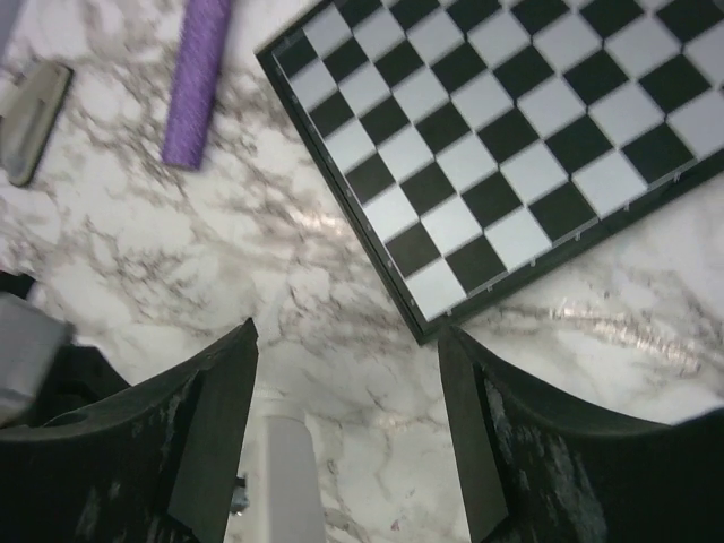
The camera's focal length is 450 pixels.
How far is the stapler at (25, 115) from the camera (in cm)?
52.3
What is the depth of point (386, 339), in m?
0.37
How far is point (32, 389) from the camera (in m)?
0.15
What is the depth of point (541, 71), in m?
0.33
